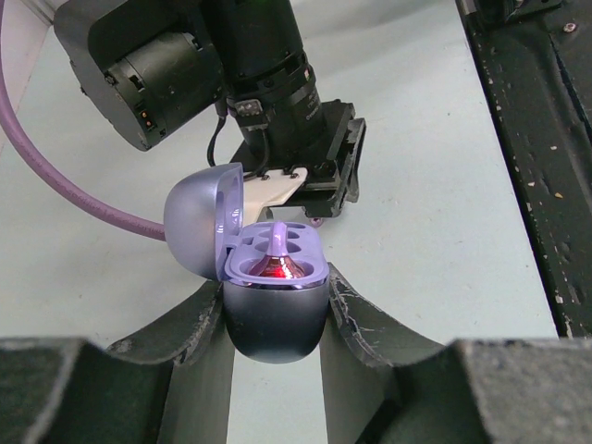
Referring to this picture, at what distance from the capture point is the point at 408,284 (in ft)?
1.082

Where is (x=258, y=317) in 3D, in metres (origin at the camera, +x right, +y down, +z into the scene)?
(-0.009, 0.022, 0.092)

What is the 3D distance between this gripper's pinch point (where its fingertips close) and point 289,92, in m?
0.129

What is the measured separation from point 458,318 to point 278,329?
0.254 metres

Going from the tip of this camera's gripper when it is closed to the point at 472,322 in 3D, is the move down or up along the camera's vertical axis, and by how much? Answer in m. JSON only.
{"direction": "down", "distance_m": 0.056}

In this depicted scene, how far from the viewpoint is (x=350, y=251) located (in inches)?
14.14

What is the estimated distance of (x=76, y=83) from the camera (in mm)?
649

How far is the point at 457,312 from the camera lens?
1.012 ft

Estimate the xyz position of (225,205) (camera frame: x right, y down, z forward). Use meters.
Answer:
(-0.020, -0.005, 0.114)

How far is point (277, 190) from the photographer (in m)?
0.235

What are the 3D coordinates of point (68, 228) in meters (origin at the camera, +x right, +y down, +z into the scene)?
(-0.293, 0.008, 0.502)

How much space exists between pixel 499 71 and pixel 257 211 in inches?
11.99

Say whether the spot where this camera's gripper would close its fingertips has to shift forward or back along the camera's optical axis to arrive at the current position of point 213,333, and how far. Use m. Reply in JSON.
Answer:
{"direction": "back", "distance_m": 0.067}

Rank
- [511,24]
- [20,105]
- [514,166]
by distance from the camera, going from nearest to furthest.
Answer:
1. [514,166]
2. [511,24]
3. [20,105]

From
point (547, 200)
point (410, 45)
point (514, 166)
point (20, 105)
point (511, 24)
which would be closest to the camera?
point (547, 200)

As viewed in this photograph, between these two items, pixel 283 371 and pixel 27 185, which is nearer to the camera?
pixel 283 371

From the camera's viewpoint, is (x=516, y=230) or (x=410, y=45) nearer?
(x=516, y=230)

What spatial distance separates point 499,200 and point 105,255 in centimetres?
41.6

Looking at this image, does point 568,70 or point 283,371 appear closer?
point 283,371

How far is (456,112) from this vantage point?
15.10 inches

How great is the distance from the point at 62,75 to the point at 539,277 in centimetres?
76.1

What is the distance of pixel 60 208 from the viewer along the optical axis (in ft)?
1.719

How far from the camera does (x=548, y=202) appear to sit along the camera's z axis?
318 mm

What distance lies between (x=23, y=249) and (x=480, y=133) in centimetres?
56.3

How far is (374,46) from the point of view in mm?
457

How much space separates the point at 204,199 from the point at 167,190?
0.391 m

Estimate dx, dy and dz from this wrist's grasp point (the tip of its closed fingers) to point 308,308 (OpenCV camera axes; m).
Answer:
(0.009, 0.002, -0.049)
